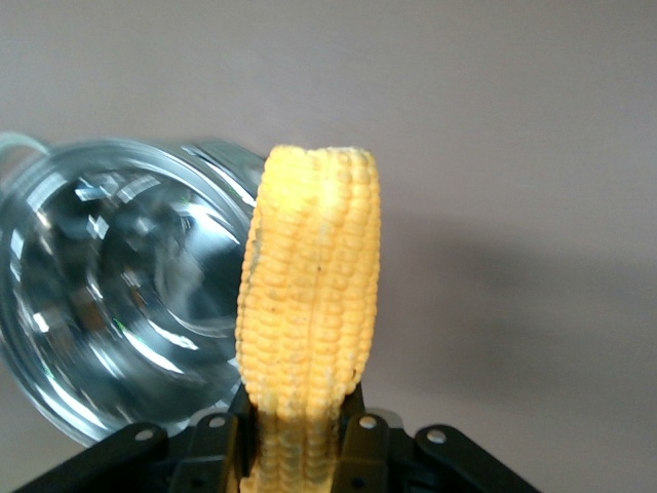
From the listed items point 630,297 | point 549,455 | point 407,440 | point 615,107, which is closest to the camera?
point 407,440

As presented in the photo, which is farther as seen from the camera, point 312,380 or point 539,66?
point 539,66

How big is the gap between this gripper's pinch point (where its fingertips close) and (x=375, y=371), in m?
0.24

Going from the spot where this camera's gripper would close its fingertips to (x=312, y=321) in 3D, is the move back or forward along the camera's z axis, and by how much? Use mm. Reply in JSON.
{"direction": "back", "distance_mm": 36}

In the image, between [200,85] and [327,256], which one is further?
[200,85]

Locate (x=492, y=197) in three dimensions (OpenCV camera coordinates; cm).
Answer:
(14.1, -4.4, 34.7)

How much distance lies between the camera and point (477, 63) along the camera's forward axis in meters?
0.33

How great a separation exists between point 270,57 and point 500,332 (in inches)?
12.96

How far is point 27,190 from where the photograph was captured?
25.7 centimetres

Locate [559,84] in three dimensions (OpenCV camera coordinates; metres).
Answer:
(0.187, -0.134, 0.322)

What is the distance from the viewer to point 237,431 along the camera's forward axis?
11.5 centimetres

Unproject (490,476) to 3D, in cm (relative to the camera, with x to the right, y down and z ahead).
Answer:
(3.7, 5.4, 9.3)

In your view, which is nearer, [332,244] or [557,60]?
[332,244]

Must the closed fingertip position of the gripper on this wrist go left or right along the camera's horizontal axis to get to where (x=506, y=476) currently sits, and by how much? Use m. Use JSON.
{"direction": "right", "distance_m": 0.052}

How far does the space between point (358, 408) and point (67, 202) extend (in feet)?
0.84

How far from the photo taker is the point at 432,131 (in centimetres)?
34.6

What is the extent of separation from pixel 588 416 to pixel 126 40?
566 mm

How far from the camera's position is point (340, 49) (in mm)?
348

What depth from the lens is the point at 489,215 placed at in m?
0.35

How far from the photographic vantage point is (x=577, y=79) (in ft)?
1.05

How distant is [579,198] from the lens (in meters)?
0.33

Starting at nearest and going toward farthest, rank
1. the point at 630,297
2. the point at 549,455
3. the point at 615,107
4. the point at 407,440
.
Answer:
the point at 407,440, the point at 615,107, the point at 630,297, the point at 549,455

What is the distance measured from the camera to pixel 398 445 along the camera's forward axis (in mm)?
112

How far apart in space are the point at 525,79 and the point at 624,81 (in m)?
0.07

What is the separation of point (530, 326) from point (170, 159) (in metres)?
0.33

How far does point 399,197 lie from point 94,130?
0.32 m

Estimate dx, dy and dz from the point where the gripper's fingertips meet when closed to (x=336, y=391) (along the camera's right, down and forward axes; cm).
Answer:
(1.2, -1.3, -3.4)
